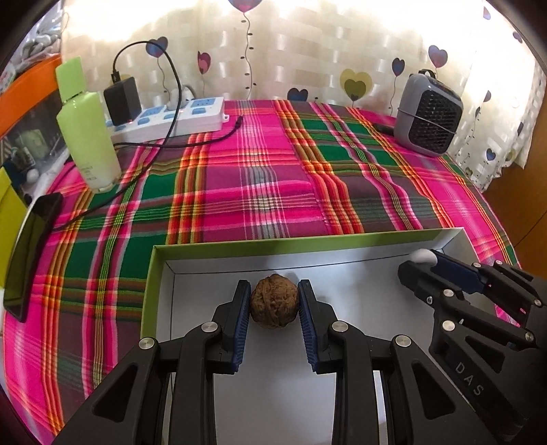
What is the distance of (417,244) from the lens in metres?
0.140

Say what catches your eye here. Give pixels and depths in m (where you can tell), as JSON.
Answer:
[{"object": "walnut", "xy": [274, 303], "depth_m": 0.102}, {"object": "box", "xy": [239, 244], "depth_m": 0.111}, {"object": "white cap", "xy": [423, 255], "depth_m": 0.121}, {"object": "pale green bottle", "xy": [87, 130]}, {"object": "dark phone", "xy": [32, 253]}, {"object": "white power strip", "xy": [169, 117], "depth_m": 0.221}]

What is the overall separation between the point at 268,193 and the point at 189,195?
69mm

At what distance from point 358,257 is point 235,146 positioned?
177mm

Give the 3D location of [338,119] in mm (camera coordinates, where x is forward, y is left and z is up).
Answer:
(298, -108, 185)

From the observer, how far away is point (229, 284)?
130 millimetres

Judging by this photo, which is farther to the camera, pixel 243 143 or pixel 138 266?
pixel 243 143

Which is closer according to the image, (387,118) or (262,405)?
(262,405)

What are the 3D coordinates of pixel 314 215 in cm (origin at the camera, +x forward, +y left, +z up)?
(17.0, -3.4, 1.4)

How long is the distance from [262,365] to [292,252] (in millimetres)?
70

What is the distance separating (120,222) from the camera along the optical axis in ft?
0.500

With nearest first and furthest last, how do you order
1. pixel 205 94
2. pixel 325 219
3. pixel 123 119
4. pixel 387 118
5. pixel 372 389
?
pixel 372 389
pixel 325 219
pixel 123 119
pixel 205 94
pixel 387 118

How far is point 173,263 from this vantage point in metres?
0.118

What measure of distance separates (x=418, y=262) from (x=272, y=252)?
0.339 ft

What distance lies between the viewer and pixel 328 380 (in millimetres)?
99

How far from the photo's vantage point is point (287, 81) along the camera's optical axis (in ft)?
1.044

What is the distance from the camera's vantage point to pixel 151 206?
164mm

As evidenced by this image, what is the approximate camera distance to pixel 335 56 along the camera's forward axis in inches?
11.48
